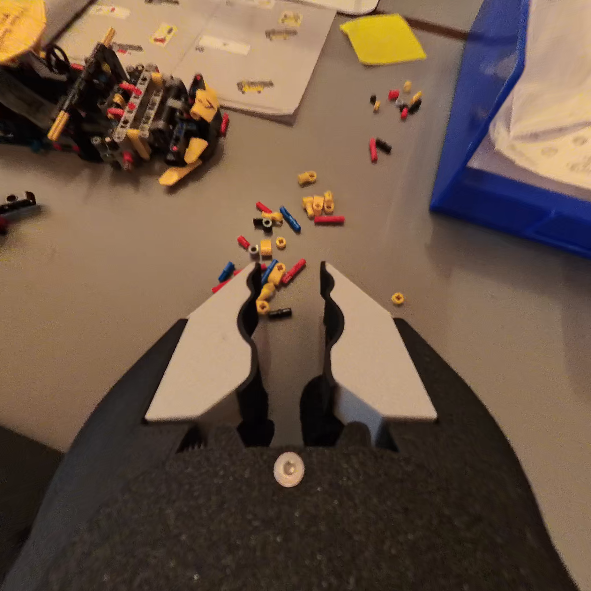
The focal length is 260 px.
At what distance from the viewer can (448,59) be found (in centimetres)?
28.1

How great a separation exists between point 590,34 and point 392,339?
9.54 inches

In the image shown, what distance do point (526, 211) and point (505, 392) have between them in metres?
0.117

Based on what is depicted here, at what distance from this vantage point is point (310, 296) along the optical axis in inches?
7.22

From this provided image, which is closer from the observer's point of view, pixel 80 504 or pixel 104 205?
pixel 80 504

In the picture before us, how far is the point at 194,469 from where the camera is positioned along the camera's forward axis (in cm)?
5.0

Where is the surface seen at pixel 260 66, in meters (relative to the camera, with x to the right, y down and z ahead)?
(-0.036, -0.237, 0.260)

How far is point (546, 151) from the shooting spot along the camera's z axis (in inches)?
6.74

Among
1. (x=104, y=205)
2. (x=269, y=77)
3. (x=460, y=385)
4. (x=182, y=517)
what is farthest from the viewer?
(x=269, y=77)

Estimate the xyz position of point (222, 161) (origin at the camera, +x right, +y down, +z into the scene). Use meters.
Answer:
(-0.063, -0.117, 0.220)

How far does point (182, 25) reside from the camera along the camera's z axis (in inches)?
10.72

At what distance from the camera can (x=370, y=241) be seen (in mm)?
200

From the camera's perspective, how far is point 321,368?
0.167 meters

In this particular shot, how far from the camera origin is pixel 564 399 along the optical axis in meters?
0.168

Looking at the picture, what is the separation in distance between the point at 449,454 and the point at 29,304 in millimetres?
243

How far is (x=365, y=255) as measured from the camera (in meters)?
0.196

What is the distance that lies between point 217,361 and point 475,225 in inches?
9.04

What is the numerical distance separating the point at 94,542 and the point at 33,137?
0.292 m

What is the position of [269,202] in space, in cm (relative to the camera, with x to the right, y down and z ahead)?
(-2.1, -7.7, 20.8)

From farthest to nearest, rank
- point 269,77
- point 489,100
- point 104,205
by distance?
1. point 269,77
2. point 104,205
3. point 489,100

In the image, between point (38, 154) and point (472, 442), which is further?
point (38, 154)

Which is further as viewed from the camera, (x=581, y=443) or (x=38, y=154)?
(x=38, y=154)

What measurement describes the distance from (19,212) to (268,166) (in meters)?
0.195
